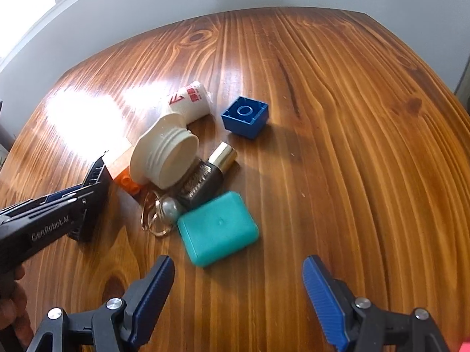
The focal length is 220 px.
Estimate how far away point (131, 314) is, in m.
0.07
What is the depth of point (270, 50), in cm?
28.2
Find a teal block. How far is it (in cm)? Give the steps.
Position in the image: (219, 228)
Opposite edges: (185, 246), (249, 212)
Apparent size = sqrt((249 - 185)**2 + (246 - 212)**2) = 72 px
Real size ~ 5.0 cm
Depth = focal length * real size / apparent size = 220 * 5.0 / 72 = 15.3 cm
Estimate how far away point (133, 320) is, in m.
0.07
